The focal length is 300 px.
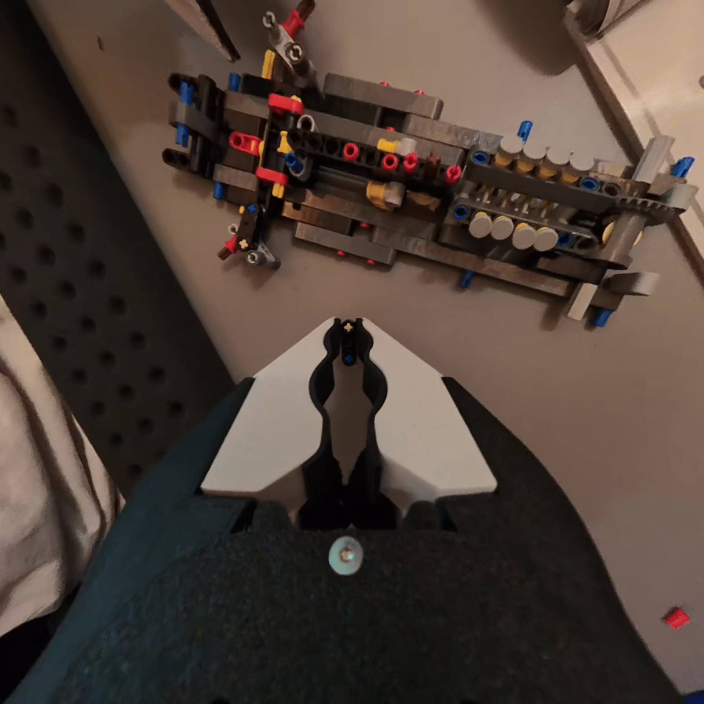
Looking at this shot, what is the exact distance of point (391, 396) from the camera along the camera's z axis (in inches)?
3.45

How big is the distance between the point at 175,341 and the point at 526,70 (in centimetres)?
21.3

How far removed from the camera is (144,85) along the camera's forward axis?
0.16m

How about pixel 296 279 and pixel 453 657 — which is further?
pixel 296 279

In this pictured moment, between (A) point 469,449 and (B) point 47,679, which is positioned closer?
(B) point 47,679

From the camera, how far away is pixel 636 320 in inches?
5.50

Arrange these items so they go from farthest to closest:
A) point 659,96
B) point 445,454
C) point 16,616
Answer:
point 16,616 → point 659,96 → point 445,454

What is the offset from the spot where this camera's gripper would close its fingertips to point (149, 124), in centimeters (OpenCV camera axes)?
(-10.9, -10.9, 0.8)

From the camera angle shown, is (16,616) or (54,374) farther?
(16,616)

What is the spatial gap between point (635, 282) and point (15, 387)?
1.095ft

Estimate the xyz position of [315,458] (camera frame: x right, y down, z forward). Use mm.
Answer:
(-9, 25, 70)

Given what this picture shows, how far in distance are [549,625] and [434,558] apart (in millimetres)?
17

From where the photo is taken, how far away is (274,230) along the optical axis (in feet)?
0.53

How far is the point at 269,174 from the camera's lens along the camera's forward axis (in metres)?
0.13

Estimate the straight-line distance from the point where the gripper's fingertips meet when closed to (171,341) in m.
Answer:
0.10

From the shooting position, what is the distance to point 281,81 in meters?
0.14

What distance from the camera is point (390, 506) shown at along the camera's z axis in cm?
17.6

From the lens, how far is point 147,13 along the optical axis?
151 mm

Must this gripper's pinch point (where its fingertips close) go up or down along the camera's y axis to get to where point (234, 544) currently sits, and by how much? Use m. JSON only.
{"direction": "down", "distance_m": 0.048}

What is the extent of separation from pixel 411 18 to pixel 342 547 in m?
0.20

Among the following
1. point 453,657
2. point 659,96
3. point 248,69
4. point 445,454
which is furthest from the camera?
point 248,69

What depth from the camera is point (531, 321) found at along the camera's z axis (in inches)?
5.80

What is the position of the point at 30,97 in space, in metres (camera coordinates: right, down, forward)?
(-0.163, -0.129, 0.149)

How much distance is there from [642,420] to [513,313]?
83 millimetres

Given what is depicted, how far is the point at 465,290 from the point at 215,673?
153 mm

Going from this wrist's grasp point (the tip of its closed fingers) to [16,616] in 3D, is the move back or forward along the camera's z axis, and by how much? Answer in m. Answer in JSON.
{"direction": "forward", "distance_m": 0.049}

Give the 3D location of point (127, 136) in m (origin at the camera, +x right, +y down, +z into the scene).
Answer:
(-0.124, -0.119, 0.164)
